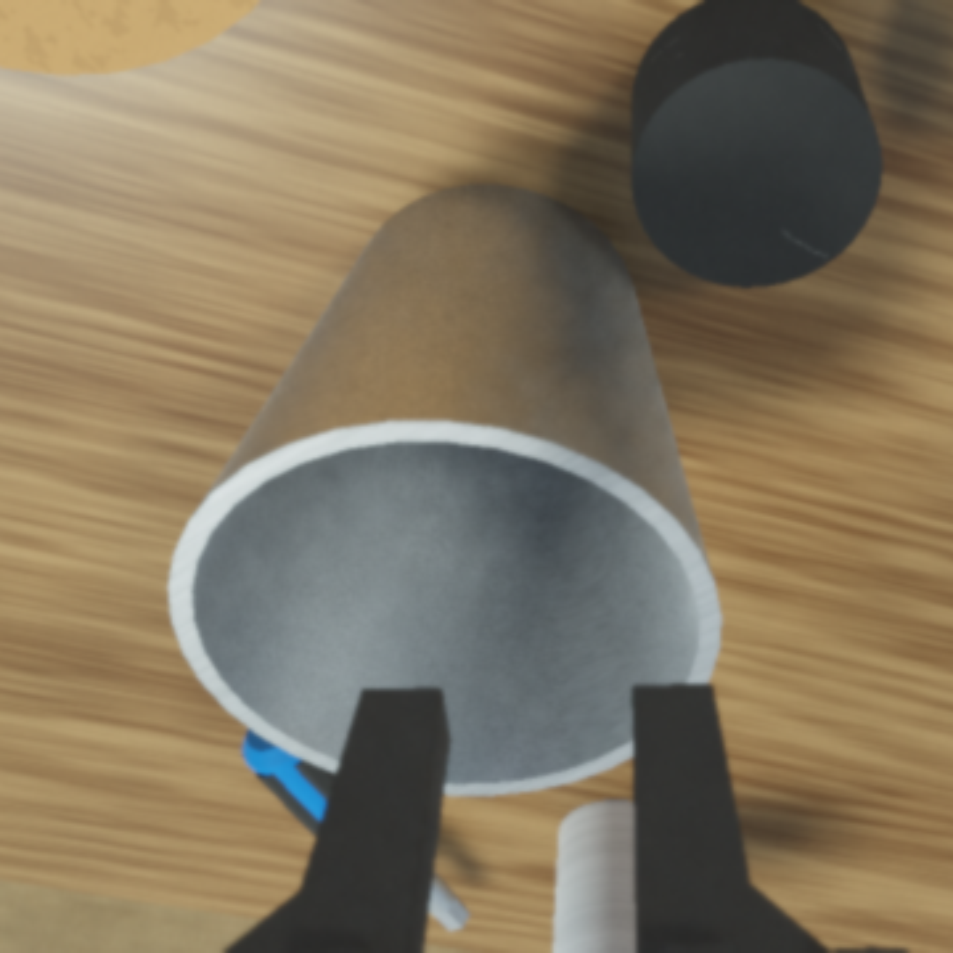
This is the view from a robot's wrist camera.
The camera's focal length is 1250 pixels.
State the lateral offset of the cup with respect to the gripper tips. Round it.
2 cm left
State the lateral offset of the cap seen at column 753, row 144 with respect to the gripper tips. Round it.
3 cm right
State the lateral offset of the spot at pixel column 86, row 64 with respect to the gripper tips. Round it.
8 cm left
State the lateral offset of the spot at pixel column 726, row 332 with respect to the gripper tips. Round it.
3 cm right
Along the gripper's forward direction, how far do the fingertips have left to the cup? Round it.
9 cm
